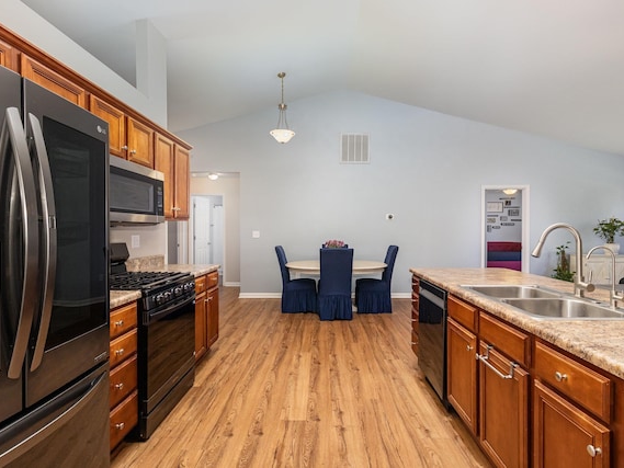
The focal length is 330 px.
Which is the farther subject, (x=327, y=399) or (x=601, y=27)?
(x=601, y=27)

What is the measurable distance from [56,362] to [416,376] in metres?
2.54

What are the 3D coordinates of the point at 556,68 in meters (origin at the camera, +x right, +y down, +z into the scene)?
(2.67, -1.81, 3.59)

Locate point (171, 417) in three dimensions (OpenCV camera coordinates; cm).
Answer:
(-92, 120, 215)

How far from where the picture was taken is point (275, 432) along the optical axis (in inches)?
78.7

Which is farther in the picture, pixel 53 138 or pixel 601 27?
pixel 601 27

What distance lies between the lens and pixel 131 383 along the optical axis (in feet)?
5.92

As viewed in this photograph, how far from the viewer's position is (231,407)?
89.6 inches

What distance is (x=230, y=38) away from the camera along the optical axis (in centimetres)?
348

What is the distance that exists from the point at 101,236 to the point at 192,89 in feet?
12.4

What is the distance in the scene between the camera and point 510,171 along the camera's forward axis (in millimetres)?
5837

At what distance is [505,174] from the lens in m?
5.84

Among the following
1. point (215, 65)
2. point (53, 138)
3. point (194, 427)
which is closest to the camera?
point (53, 138)

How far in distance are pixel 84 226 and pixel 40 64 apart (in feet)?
3.24

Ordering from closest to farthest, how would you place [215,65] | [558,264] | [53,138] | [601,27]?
1. [53,138]
2. [601,27]
3. [215,65]
4. [558,264]

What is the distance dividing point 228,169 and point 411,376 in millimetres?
4496

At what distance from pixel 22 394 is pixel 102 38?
3301 millimetres

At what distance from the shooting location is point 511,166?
230 inches

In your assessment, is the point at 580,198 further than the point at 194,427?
Yes

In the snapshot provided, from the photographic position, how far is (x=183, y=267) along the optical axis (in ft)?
10.1

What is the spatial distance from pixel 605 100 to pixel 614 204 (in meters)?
2.78

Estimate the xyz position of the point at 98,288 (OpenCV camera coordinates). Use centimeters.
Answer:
(-83, 21, 128)

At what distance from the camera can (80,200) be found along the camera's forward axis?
45.7 inches
